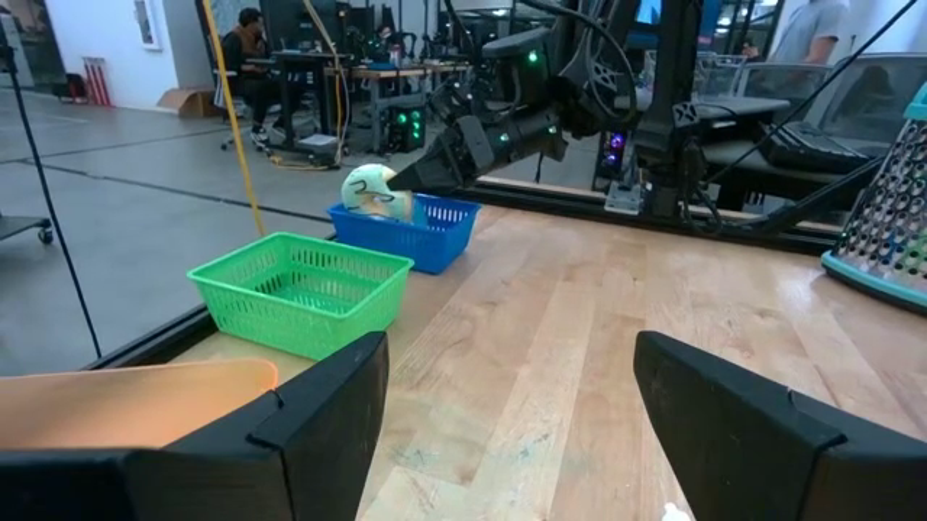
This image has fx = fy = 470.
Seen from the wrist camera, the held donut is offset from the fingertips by 12.2cm left.
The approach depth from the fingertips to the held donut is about 42.4cm.
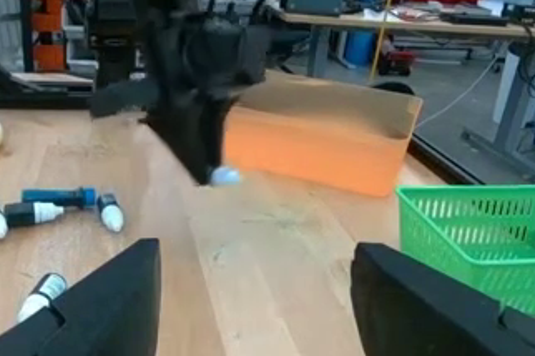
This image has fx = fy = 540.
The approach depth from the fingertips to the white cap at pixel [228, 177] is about 36.1cm.
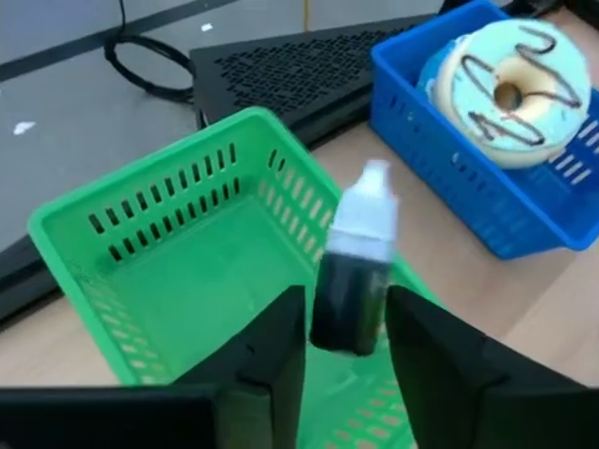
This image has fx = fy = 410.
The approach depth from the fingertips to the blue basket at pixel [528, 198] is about 9.3cm.
